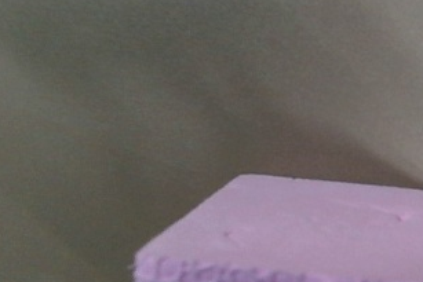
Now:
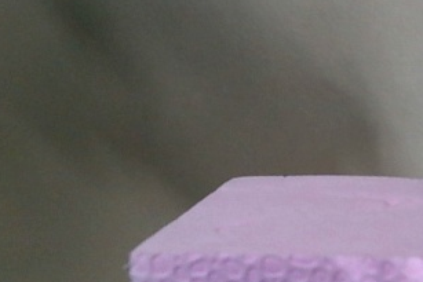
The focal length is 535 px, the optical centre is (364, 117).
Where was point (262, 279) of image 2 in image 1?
moved
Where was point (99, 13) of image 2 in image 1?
out of view
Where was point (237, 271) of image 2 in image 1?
moved
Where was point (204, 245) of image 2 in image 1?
moved
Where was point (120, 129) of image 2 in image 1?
out of view
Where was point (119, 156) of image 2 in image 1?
out of view
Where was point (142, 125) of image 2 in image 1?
out of view
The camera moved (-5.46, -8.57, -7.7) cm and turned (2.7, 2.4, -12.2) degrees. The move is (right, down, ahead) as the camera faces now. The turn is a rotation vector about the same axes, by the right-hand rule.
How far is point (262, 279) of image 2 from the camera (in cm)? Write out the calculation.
Same point in image 1: it moved, so can't triangulate
Depth ≈ 9.8 cm
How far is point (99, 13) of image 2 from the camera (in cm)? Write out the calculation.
Same point in image 1: out of view, so can't triangulate
Depth ≈ 22.5 cm
